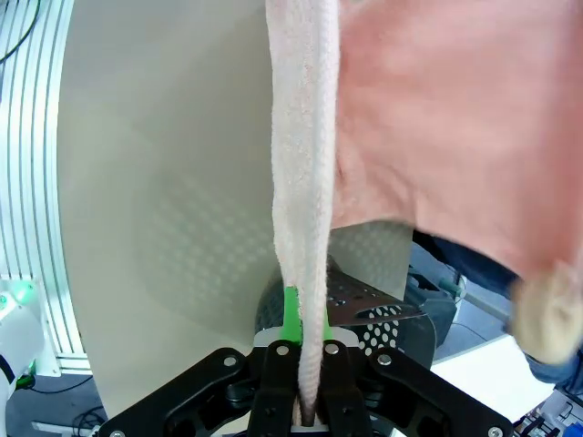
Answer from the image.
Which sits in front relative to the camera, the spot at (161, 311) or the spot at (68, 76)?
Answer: The spot at (68, 76).
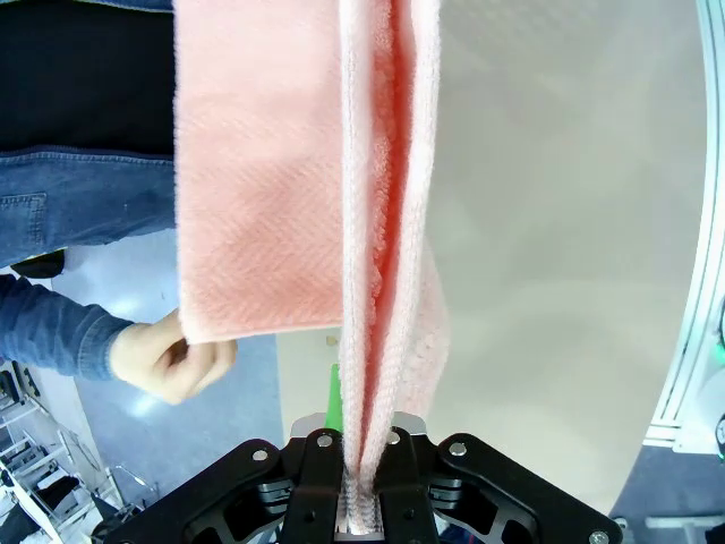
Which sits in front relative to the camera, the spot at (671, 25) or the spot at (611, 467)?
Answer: The spot at (671, 25).
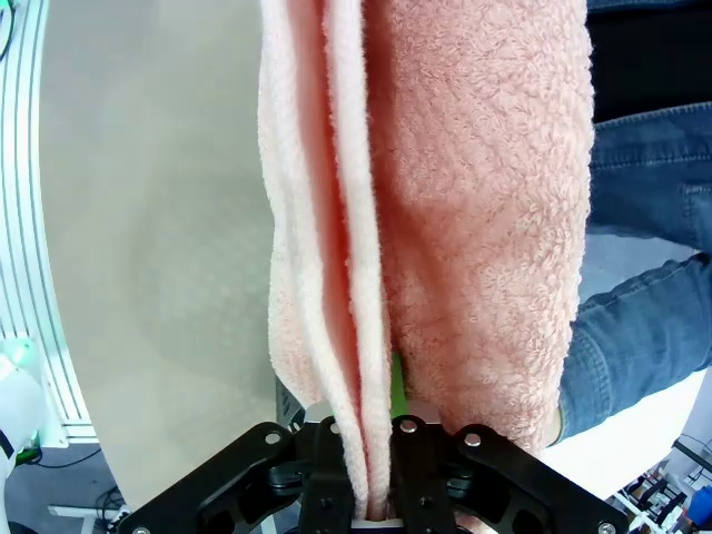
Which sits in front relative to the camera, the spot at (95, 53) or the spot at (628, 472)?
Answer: The spot at (95, 53).
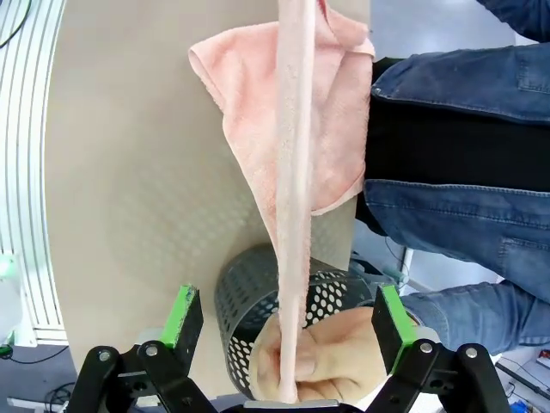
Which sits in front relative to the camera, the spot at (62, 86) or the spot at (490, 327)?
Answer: The spot at (490, 327).
